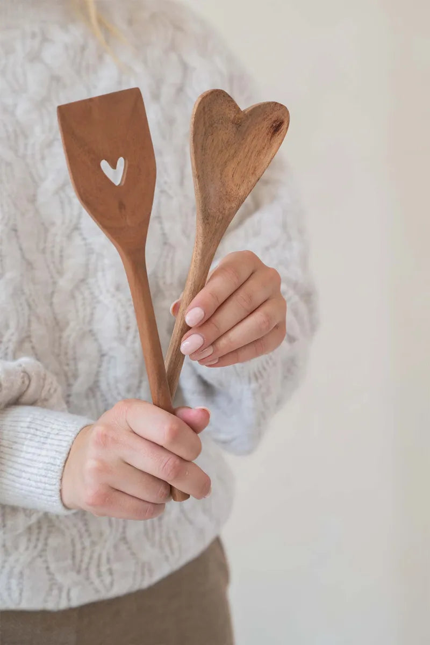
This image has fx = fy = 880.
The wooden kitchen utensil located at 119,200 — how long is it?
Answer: about 298 millimetres
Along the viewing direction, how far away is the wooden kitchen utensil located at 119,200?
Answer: about 642 millimetres
